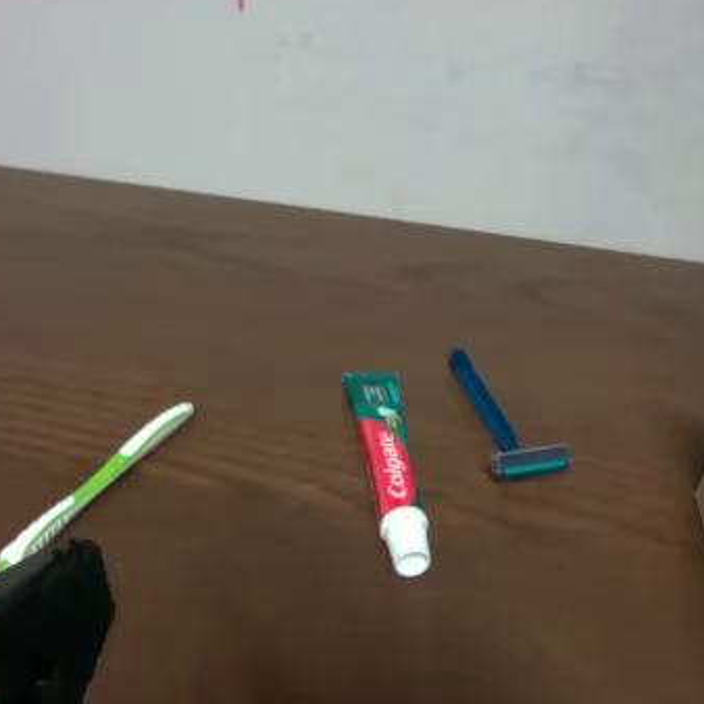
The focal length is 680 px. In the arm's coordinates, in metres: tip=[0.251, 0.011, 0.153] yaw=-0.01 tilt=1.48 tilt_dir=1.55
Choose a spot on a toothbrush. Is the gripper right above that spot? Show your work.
Toothbrush: pixel (44, 528)
Going straight down, the gripper lands: below the picture
Error right in the picture ≈ -0.138 m
Error up in the picture ≈ 0.138 m
Picture right, in the arm's axes = (cos(yaw), sin(yaw)) = (cos(-0.01), sin(-0.01)) = (1.000, -0.010)
Picture up, in the arm's axes = (-sin(yaw), cos(yaw)) = (0.010, 1.000)
Move = error right * picture right + error up * picture up = -0.138 * (1.000, -0.010) + 0.138 * (0.010, 1.000) = (-0.137, 0.139) m
New position = tip + move = (0.251, 0.011) + (-0.137, 0.139) = (0.114, 0.150) m
Distance to move = sqrt((-0.137)^2 + 0.139^2) = 0.195 m
Lined up (within 0.02 m)? 0.195 >= 0.02, so no
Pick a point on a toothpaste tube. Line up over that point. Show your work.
Toothpaste tube: pixel (373, 388)
Going straight down, the gripper lands: below the picture
Error right in the picture ≈ -0.004 m
Error up in the picture ≈ 0.251 m
Picture right, in the arm's axes = (cos(yaw), sin(yaw)) = (cos(-0.01), sin(-0.01)) = (1.000, -0.010)
Picture up, in the arm's axes = (-sin(yaw), cos(yaw)) = (0.010, 1.000)
Move = error right * picture right + error up * picture up = -0.004 * (1.000, -0.010) + 0.251 * (0.010, 1.000) = (-0.001, 0.251) m
New position = tip + move = (0.251, 0.011) + (-0.001, 0.251) = (0.250, 0.262) m
Distance to move = sqrt((-0.001)^2 + 0.251^2) = 0.251 m
Lined up before moving (within 0.02 m)? 0.251 >= 0.02, so no
